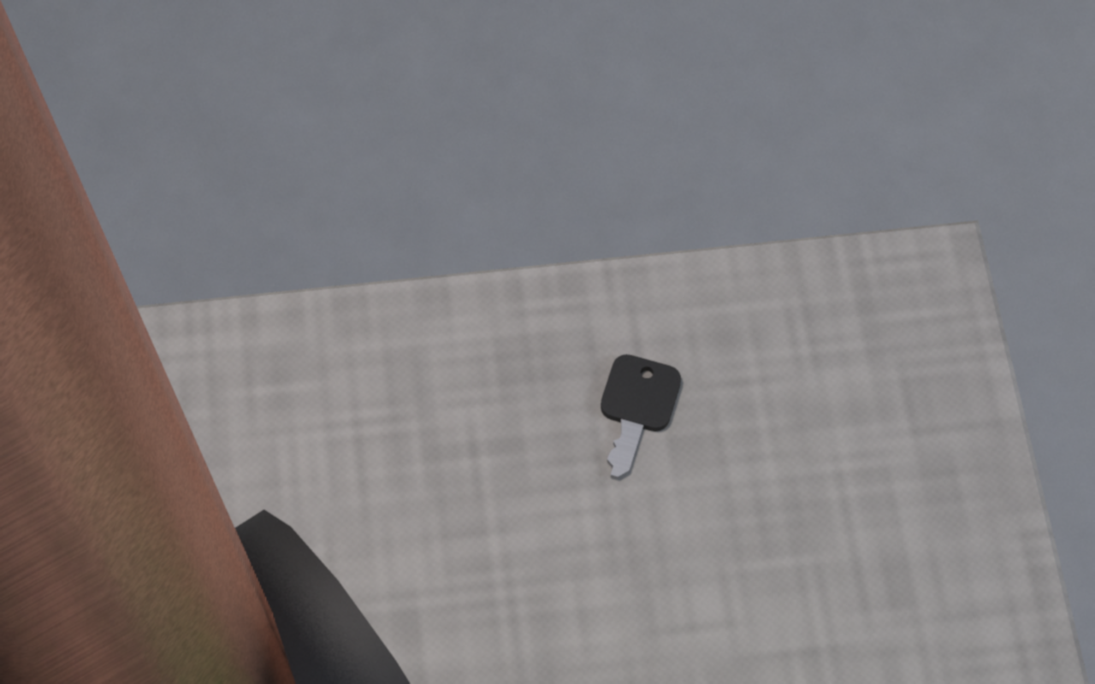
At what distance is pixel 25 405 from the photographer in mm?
386

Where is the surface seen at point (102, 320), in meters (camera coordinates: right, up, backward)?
(-0.076, 0.004, -0.401)

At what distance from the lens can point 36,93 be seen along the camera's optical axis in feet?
1.263

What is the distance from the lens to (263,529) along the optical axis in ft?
1.760

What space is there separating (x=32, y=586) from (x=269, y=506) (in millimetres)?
289

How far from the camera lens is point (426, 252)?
1.715m

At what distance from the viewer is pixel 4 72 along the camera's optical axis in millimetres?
365

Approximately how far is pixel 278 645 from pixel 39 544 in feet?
0.314

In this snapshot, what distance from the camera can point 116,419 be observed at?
16.05 inches

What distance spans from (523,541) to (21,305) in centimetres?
33.4

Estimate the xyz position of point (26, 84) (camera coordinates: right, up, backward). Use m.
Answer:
(-0.083, 0.041, -0.373)

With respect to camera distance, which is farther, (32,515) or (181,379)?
(181,379)

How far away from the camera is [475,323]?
0.728 meters

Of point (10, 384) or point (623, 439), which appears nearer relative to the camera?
point (10, 384)

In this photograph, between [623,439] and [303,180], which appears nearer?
[623,439]

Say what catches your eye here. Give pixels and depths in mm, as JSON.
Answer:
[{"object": "key", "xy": [637, 404], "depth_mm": 713}]

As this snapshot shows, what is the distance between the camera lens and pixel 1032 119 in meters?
1.775

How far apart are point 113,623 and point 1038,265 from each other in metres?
1.367
